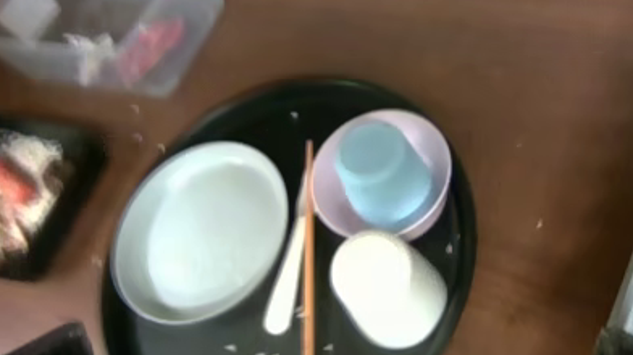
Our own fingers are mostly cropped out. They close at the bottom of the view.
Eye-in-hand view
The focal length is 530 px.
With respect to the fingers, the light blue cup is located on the right.
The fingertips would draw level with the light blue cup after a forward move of 27.8 centimeters.
